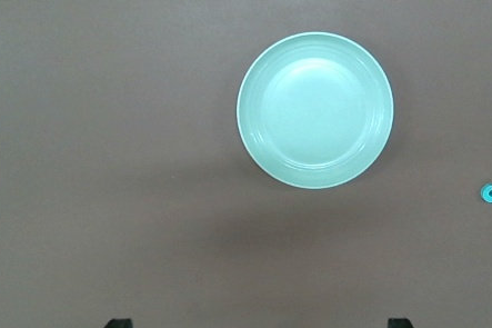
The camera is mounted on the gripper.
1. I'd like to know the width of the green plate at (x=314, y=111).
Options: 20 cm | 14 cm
20 cm
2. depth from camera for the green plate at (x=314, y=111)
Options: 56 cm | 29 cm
56 cm
